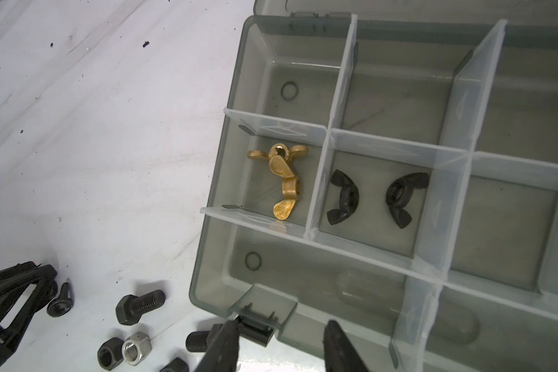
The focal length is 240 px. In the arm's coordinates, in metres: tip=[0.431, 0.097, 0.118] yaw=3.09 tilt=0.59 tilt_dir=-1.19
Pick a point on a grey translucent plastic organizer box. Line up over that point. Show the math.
Grey translucent plastic organizer box: at (526, 285)
Where the gripper would land: (316, 277)
Gap right in the image ≈ 0.138 m
Gap up in the image ≈ 0.004 m
Image right, in the arm's axes = (cos(yaw), sin(yaw)) = (cos(3.09), sin(3.09)) = (-0.999, 0.052)
Image up, in the arm's axes = (-sin(yaw), cos(yaw)) = (-0.052, -0.999)
Move = gap right · image right + gap up · image up = 0.138 · (-0.999, 0.052) + 0.004 · (-0.052, -0.999) = (-0.138, 0.003) m
New position = tip + move = (0.431, 0.097) + (-0.138, 0.003) = (0.293, 0.100) m
Distance to move = √((-0.138)² + 0.003²) = 0.138 m
Already lined up (within 0.02 m)? 0.138 ≥ 0.02, so no
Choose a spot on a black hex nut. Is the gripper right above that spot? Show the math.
Black hex nut: at (110, 358)
Where the gripper would land: (316, 277)
Gap right in the image ≈ -0.212 m
Gap up in the image ≈ -0.091 m
Image right, in the arm's axes = (cos(yaw), sin(yaw)) = (cos(3.09), sin(3.09)) = (-0.999, 0.052)
Image up, in the arm's axes = (-sin(yaw), cos(yaw)) = (-0.052, -0.999)
Move = gap right · image right + gap up · image up = -0.212 · (-0.999, 0.052) + (-0.091) · (-0.052, -0.999) = (0.217, 0.080) m
New position = tip + move = (0.431, 0.097) + (0.217, 0.080) = (0.648, 0.177) m
Distance to move = √(0.217² + 0.080²) = 0.231 m
Lined up (within 0.02 m)? 0.231 ≥ 0.02, so no
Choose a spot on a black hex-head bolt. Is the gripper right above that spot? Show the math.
Black hex-head bolt: at (134, 306)
Where the gripper would land: (316, 277)
Gap right in the image ≈ -0.170 m
Gap up in the image ≈ -0.034 m
Image right, in the arm's axes = (cos(yaw), sin(yaw)) = (cos(3.09), sin(3.09)) = (-0.999, 0.052)
Image up, in the arm's axes = (-sin(yaw), cos(yaw)) = (-0.052, -0.999)
Move = gap right · image right + gap up · image up = -0.170 · (-0.999, 0.052) + (-0.034) · (-0.052, -0.999) = (0.172, 0.025) m
New position = tip + move = (0.431, 0.097) + (0.172, 0.025) = (0.603, 0.122) m
Distance to move = √(0.172² + 0.025²) = 0.174 m
Lined up (within 0.02 m)? 0.174 ≥ 0.02, so no
